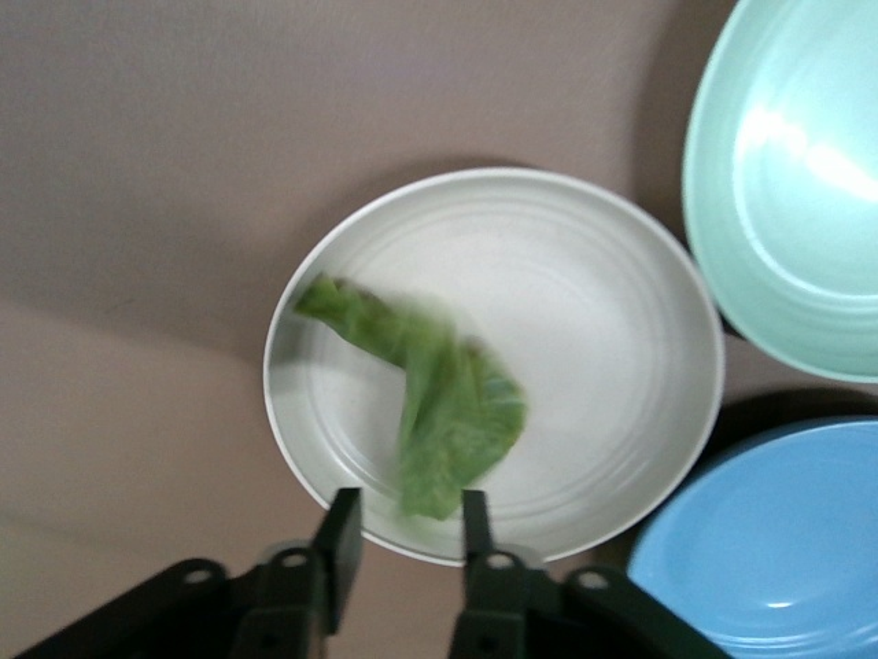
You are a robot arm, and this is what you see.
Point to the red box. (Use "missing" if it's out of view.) missing
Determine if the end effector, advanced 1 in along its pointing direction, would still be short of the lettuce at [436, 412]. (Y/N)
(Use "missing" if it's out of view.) Y
